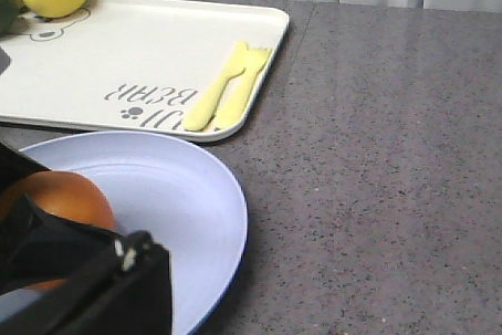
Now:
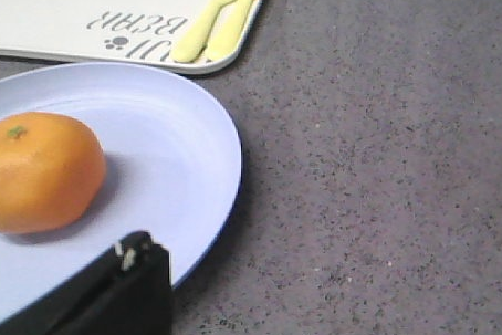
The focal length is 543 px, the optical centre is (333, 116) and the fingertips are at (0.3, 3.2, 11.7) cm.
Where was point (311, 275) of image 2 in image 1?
[310, 331]
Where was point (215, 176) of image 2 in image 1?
[221, 236]
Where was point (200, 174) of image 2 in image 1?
[208, 234]
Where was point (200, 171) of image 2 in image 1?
[208, 232]
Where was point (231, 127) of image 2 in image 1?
[238, 190]
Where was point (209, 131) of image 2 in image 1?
[216, 194]
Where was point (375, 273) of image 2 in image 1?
[370, 329]
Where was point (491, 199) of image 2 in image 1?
[477, 259]
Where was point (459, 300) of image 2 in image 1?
out of view
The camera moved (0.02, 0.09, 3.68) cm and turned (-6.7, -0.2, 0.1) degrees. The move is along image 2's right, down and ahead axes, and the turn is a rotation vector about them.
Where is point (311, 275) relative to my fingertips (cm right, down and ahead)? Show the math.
In image 1: (310, 331)
Lens distortion: small, but there's too little parallax to triangulate reliably
Depth by eye ~ 31.0 cm
Right of the camera = (x - centre x) * depth / focal length = (311 - 333) * 31.0 / 543 = -1.3 cm
Down from the camera = (y - centre y) * depth / focal length = (275 - 116) * 31.0 / 543 = 9.1 cm
From the fingertips = (right, down, depth) - fingertips = (-1.3, 9.1, 31.0) - (0.3, 3.2, 11.7) = (-1.6, 5.9, 19.3) cm
Between the fingers? no
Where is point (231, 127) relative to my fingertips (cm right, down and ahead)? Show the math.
In image 1: (238, 190)
Lens distortion: small
With the camera's turn undone = (238, 190) rotated by (6.7, 0.2, -0.1) degrees = (241, 126)
Shift in x = 241 - 231 = 10 px
Pixels from centre = 241 - 333 = -92 px
Depth = (focal length * move right - pixels from centre * move ahead) / shift = (543 * 0.02 - (-92) * 3.68) / 10 = (10.86 - (-338.56)) / 10 = 349.42 / 10 = 34.9 cm
Right of the camera = (x - centre x) * depth / focal length = (231 - 333) * 34.9 / 543 = -6.6 cm
Down from the camera = (y - centre y) * depth / focal length = (127 - 116) * 34.9 / 543 = 0.7 cm
From the fingertips = (right, down, depth) - fingertips = (-6.6, 0.7, 34.9) - (0.3, 3.2, 11.7) = (-6.9, -2.5, 23.2) cm
Between the fingers? no
